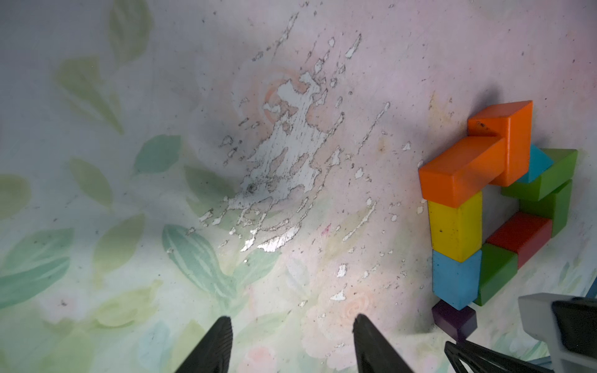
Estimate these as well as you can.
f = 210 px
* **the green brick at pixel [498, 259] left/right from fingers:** Right: 22.4 cm
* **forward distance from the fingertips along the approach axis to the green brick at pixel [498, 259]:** 11.1 cm
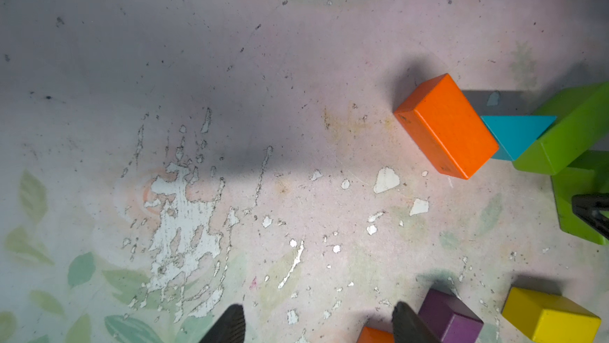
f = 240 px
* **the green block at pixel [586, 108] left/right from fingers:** Right: 17.5 cm
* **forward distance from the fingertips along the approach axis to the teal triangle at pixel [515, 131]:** 8.3 cm
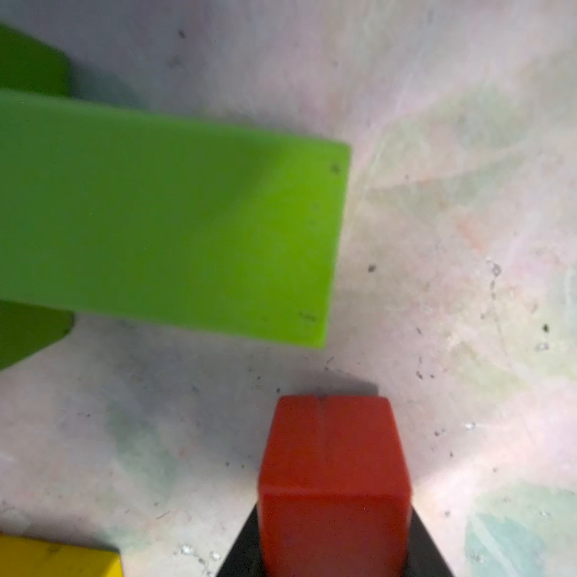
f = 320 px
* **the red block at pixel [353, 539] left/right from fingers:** Right: 0.4 cm
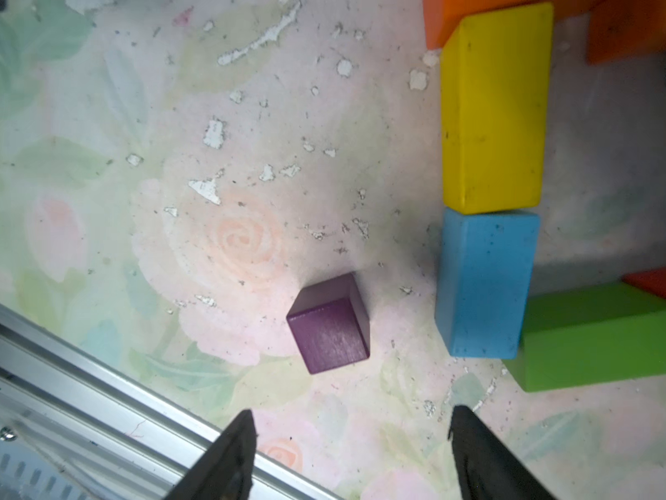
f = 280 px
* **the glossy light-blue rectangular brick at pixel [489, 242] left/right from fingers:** Right: 5.4 cm
